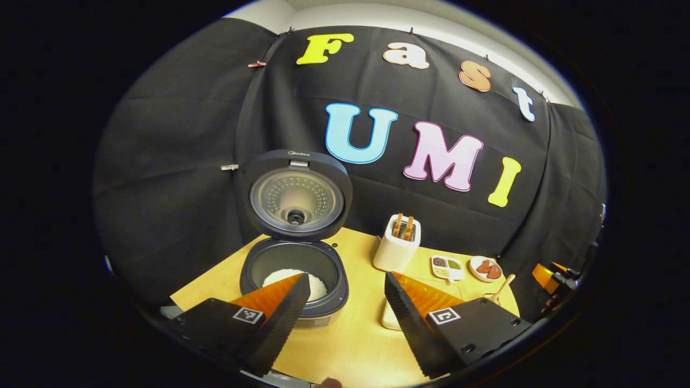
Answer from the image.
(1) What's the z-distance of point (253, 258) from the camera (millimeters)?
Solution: approx. 324 millimeters
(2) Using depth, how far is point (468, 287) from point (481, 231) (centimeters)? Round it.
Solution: approx. 39 centimeters
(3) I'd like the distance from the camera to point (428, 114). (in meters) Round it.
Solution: approx. 0.61 meters
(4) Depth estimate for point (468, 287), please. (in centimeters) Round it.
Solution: approx. 45 centimeters
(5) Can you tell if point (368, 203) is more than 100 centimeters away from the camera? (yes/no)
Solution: no
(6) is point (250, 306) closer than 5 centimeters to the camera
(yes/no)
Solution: no
